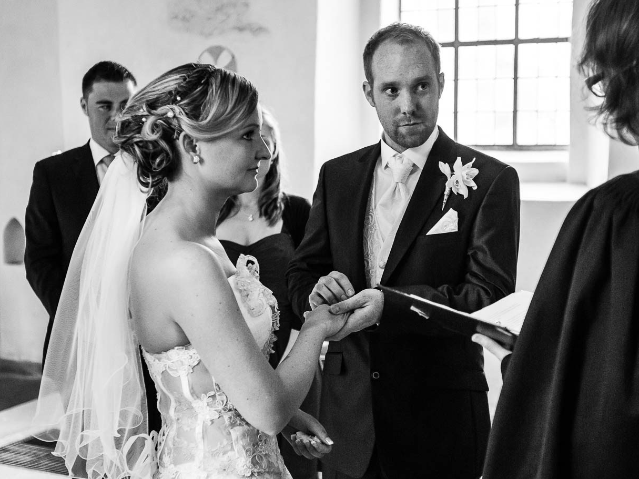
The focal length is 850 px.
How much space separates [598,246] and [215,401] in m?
1.11

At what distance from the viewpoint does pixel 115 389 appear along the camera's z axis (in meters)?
2.32

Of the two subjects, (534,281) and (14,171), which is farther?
(14,171)

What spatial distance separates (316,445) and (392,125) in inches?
41.0

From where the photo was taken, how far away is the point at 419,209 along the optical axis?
2570mm

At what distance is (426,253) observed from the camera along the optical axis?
2546mm

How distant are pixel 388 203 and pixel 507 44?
359 cm

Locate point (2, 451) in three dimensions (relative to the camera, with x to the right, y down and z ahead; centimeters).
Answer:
(-195, 131, 531)

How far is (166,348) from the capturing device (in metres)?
2.06

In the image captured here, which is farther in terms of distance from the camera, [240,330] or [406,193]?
[406,193]

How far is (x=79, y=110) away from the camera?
21.6 feet

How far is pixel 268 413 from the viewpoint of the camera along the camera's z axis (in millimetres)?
1951

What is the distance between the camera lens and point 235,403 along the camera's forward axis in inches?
76.3

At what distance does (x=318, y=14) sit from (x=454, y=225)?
3.41m

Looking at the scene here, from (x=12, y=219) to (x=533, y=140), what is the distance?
164 inches

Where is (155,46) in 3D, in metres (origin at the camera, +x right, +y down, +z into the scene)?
(-1.17, -1.38, 6.20)

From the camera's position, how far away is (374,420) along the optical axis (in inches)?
98.9

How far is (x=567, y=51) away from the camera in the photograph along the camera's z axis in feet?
18.7

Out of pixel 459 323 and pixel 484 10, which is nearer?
pixel 459 323

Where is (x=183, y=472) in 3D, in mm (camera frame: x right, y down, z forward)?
(-333, 574, 2090)

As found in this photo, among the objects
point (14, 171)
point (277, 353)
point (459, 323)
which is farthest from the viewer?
point (14, 171)

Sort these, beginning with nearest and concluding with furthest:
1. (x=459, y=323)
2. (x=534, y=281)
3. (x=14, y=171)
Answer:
(x=459, y=323) → (x=534, y=281) → (x=14, y=171)

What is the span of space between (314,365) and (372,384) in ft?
1.61
